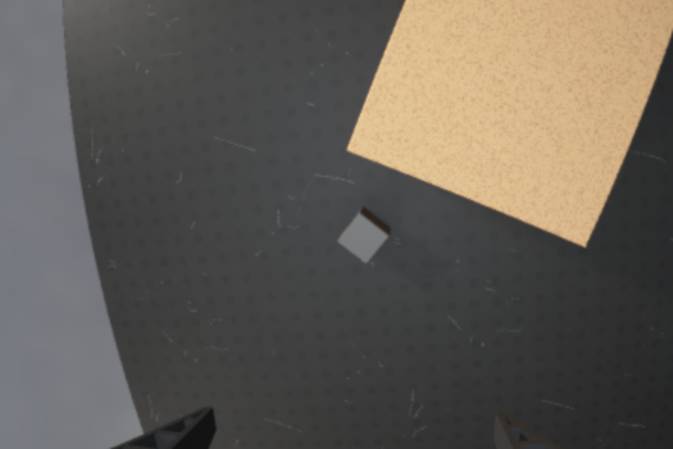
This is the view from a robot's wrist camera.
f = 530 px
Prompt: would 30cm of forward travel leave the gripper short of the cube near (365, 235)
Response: No

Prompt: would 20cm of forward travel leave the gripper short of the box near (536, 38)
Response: No

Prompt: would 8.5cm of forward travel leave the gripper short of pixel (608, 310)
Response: Yes

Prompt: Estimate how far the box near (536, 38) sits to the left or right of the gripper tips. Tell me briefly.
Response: Close to 8.7cm right.

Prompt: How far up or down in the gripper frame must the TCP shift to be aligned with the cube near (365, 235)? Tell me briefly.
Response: Should be 2.3cm up.

